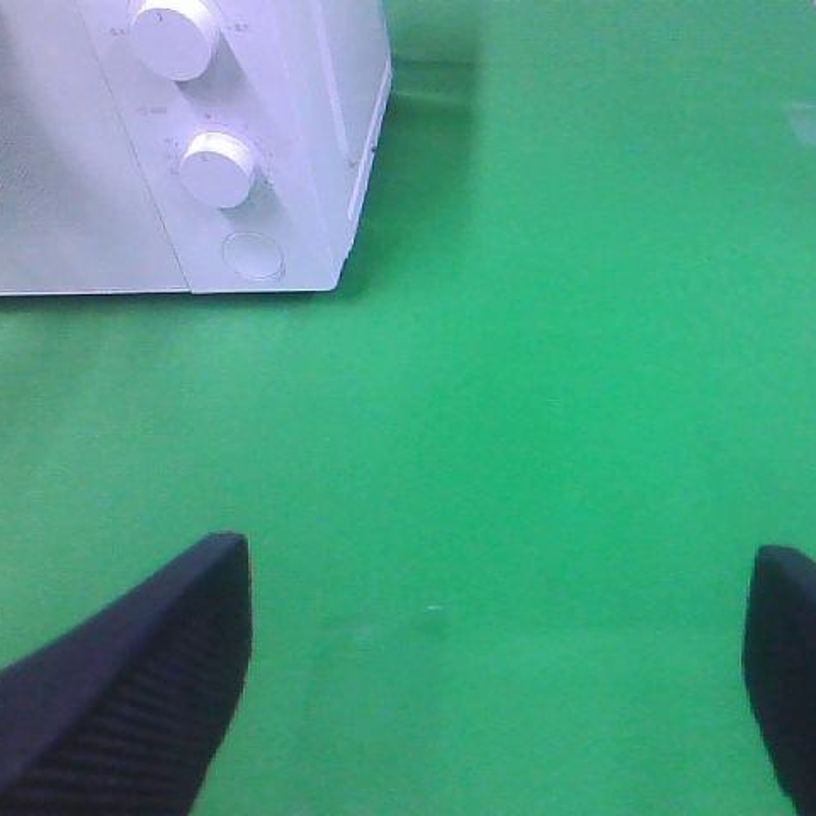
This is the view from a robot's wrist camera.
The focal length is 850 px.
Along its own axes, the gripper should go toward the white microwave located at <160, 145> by 0.17m left and 0.03m up.
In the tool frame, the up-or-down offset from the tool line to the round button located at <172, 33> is 0.08m up.
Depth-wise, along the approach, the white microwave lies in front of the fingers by 0.36m.
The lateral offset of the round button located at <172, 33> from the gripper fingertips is 0.15m left.
